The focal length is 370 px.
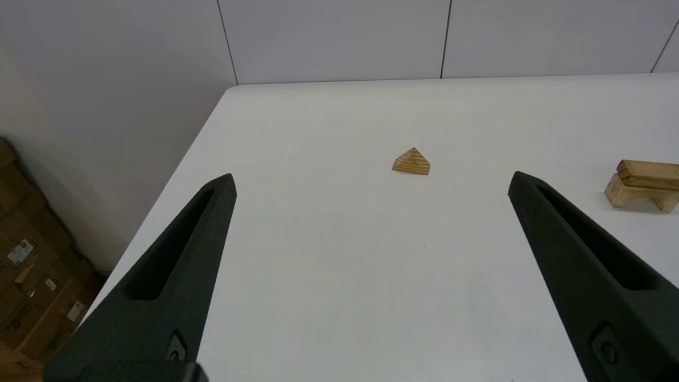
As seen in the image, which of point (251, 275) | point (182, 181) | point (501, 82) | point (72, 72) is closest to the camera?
point (251, 275)

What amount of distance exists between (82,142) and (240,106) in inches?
17.60

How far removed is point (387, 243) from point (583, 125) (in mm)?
393

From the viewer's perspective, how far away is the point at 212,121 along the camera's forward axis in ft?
2.014

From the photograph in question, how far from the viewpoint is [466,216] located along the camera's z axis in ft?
1.344

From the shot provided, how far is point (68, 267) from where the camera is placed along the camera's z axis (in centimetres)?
113.0

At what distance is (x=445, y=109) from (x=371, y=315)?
40.6 cm

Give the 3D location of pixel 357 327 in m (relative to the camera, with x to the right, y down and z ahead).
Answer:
(0.016, 0.118, 0.312)

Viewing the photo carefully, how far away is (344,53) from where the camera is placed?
0.677 metres

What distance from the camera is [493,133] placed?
21.34 inches

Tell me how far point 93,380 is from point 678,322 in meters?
0.099

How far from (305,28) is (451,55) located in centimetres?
27.0

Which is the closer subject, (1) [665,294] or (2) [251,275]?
(1) [665,294]

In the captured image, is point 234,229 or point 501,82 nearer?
point 234,229

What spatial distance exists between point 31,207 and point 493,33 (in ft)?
3.933

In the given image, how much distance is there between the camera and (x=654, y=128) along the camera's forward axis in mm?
529

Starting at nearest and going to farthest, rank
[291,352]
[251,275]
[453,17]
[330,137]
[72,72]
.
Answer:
1. [291,352]
2. [251,275]
3. [330,137]
4. [453,17]
5. [72,72]

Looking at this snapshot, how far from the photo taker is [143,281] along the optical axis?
0.251 feet

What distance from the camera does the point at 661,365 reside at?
6.0cm

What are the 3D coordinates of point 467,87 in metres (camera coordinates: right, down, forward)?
(0.236, -0.191, 0.667)

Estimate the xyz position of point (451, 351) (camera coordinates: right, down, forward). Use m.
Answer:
(0.091, 0.131, 0.290)

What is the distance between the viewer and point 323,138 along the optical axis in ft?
1.821

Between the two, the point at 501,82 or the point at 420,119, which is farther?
the point at 501,82
